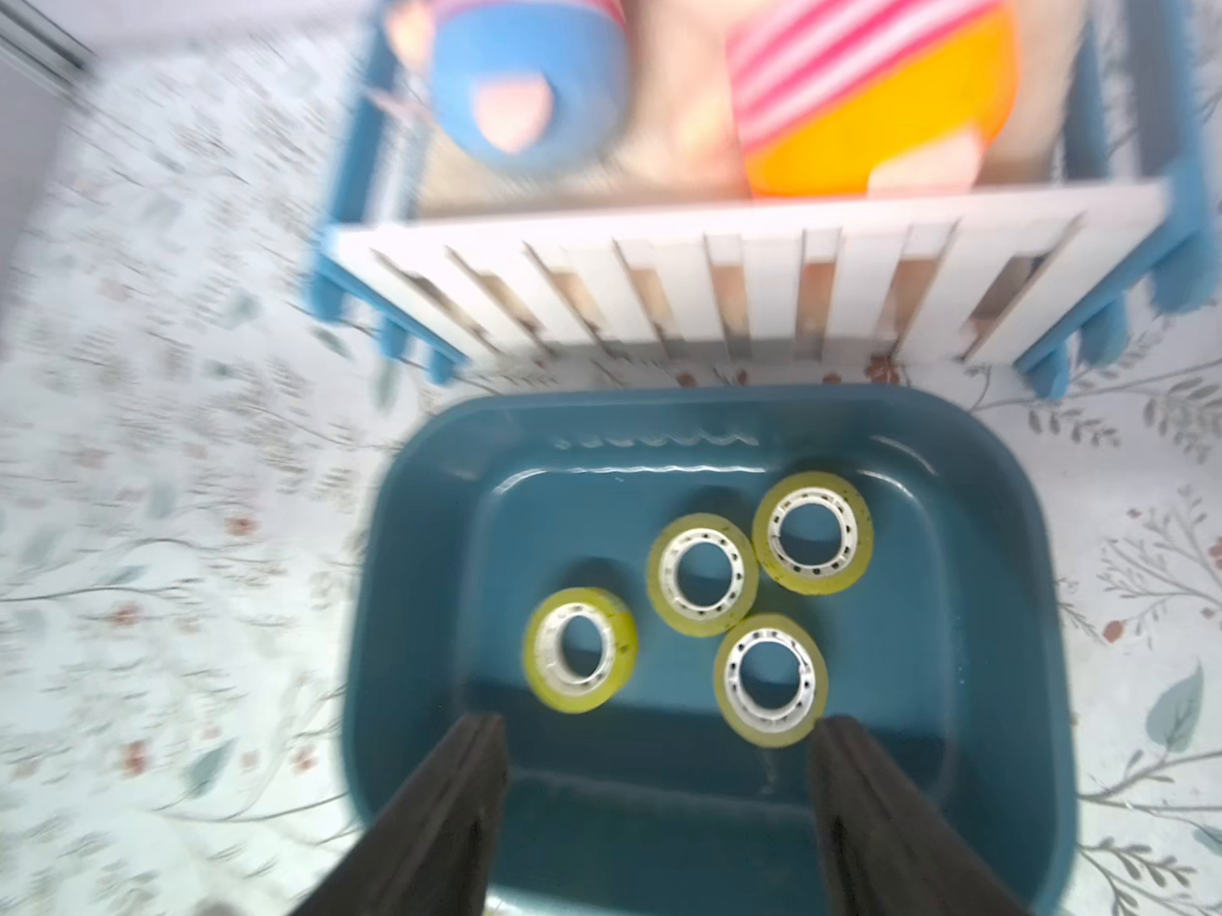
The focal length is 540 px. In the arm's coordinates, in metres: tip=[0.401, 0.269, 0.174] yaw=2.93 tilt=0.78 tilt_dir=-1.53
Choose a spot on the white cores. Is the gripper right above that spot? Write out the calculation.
White cores: pixel (769, 679)
Where the gripper would land: (739, 671)
Error right in the picture ≈ 0.011 m
Error up in the picture ≈ -0.004 m
Picture right, in the arm's axes = (cos(yaw), sin(yaw)) = (cos(2.93), sin(2.93)) = (-0.978, 0.210)
Picture up, in the arm's axes = (-sin(yaw), cos(yaw)) = (-0.210, -0.978)
Move = error right × picture right + error up × picture up = 0.011 × (-0.978, 0.210) + (-0.004) × (-0.210, -0.978) = (-0.010, 0.006) m
Goal = tip + move = (0.401, 0.269) + (-0.010, 0.006) = (0.391, 0.275) m
Distance to move = √((-0.010)² + 0.006²) = 0.012 m
Lined up (within 0.02 m)? 0.012 < 0.02, so yes
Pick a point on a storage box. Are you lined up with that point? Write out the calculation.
Storage box: pixel (406, 637)
Where the gripper would land: (739, 671)
Error right in the picture ≈ -0.138 m
Error up in the picture ≈ 0.012 m
Picture right, in the arm's axes = (cos(yaw), sin(yaw)) = (cos(2.93), sin(2.93)) = (-0.978, 0.210)
Picture up, in the arm's axes = (-sin(yaw), cos(yaw)) = (-0.210, -0.978)
Move = error right × picture right + error up × picture up = -0.138 × (-0.978, 0.210) + 0.012 × (-0.210, -0.978) = (0.132, -0.041) m
Goal = tip + move = (0.401, 0.269) + (0.132, -0.041) = (0.533, 0.228) m
Distance to move = √(0.132² + (-0.041)²) = 0.138 m
Lined up (within 0.02 m)? 0.138 ≥ 0.02, so no
